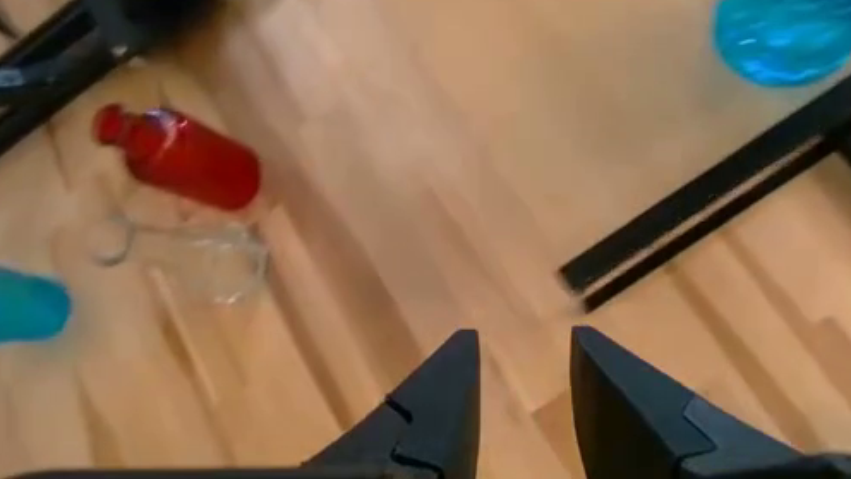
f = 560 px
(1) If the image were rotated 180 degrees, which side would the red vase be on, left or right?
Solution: right
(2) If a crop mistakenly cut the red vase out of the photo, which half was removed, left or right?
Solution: left
